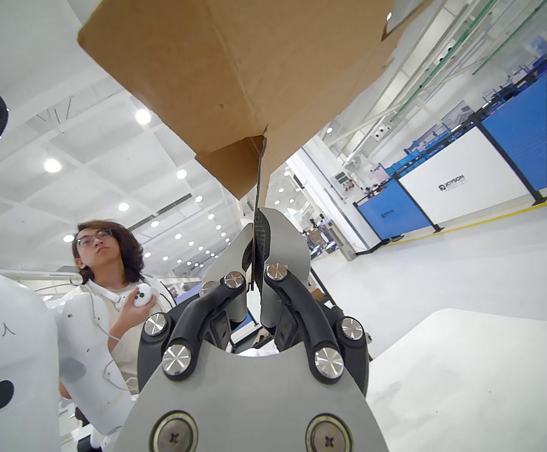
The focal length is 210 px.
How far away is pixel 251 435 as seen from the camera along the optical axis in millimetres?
47

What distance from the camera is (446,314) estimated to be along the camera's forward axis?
0.53 metres

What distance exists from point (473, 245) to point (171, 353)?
301.1cm

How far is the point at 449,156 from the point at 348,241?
2580 mm

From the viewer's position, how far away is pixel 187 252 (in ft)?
18.09

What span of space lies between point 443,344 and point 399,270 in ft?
8.55

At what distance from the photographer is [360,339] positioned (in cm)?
7.0

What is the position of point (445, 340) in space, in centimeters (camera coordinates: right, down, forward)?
(45.5, 28.1, 46.3)

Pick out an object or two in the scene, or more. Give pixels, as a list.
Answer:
- carton [238,73]

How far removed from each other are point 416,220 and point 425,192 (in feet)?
1.74

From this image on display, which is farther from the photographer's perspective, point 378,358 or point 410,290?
point 410,290

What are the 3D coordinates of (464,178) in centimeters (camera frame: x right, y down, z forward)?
(258.7, -57.5, 238.5)

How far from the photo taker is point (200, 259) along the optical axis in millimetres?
5601

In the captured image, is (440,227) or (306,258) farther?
(440,227)

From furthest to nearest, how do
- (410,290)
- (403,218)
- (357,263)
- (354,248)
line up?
(354,248) → (357,263) → (403,218) → (410,290)

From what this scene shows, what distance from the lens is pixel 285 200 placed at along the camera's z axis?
5.45m

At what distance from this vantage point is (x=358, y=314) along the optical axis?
229.4 centimetres

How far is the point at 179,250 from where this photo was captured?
5.45 m
